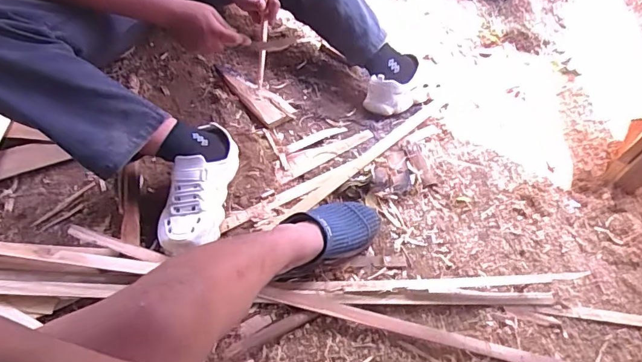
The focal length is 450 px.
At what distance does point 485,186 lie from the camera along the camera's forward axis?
3.209ft

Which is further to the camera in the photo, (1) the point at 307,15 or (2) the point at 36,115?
(1) the point at 307,15

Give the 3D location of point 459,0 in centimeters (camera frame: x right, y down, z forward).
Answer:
(59.3, -77.1, 195.3)

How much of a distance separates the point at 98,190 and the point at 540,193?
90.6cm

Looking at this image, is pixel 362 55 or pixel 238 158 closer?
pixel 238 158

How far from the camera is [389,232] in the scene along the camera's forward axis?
87.0cm

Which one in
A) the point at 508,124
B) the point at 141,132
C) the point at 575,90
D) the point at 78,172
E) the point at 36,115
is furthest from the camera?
the point at 575,90

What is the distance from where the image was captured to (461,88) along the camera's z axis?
1280 millimetres

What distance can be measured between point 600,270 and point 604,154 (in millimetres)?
370

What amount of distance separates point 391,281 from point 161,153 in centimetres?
46.0

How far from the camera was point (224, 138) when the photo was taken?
0.881 m

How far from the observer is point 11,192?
833mm

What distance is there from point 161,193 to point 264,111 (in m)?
0.286

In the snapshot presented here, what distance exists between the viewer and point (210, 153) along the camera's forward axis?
823 millimetres

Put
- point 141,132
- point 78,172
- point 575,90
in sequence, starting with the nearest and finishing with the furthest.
point 141,132
point 78,172
point 575,90

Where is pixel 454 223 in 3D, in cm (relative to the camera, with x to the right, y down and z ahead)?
(26.8, 8.5, 91.3)

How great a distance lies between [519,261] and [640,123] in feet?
1.303

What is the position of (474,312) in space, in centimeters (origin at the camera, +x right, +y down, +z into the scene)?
(26.6, 22.8, 78.6)

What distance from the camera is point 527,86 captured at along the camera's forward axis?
146.2 cm

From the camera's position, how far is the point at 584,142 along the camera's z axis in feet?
3.838

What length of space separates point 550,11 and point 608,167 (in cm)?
159.0

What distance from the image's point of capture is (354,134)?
40.66 inches

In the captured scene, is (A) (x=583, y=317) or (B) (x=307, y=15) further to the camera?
(B) (x=307, y=15)
